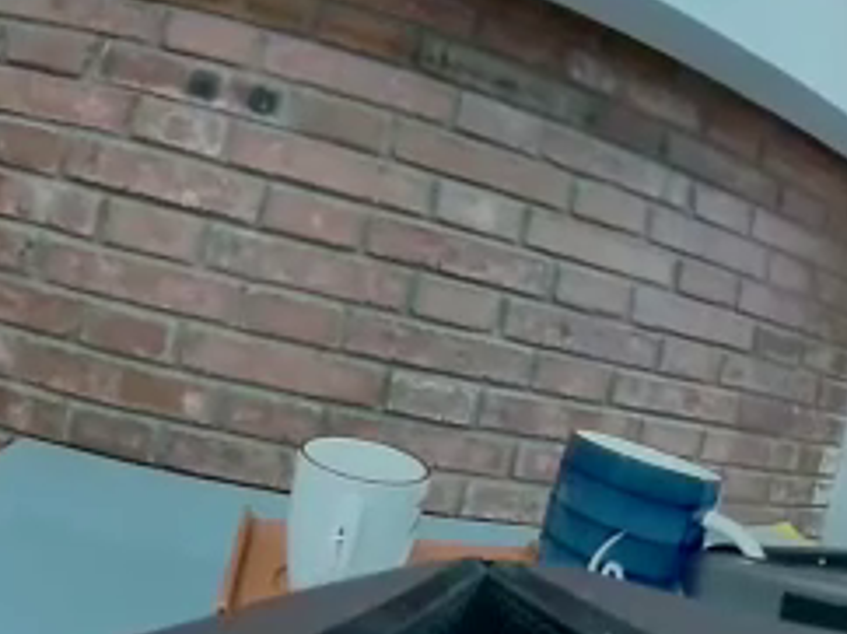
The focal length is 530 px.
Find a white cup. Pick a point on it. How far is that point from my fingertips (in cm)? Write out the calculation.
Where the fingertips would meet: at (505, 554), depth ≈ 11.0 cm
White cup: at (355, 506), depth ≈ 25.5 cm
Forward = object depth - fingertip depth = 25.5 - 11.0 = 14.5 cm
Right of the fingertips ≈ -6.6 cm
Down from the fingertips ≈ 4.6 cm
Straight-line distance = sqrt(forward^2 + right^2 + down^2) = sqrt(14.5^2 + (-6.6)^2 + 4.6^2) = 16.6 cm
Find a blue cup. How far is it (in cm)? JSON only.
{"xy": [631, 516], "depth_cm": 19.8}
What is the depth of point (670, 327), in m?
0.716
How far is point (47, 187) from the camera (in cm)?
49.2
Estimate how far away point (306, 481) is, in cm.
26.6
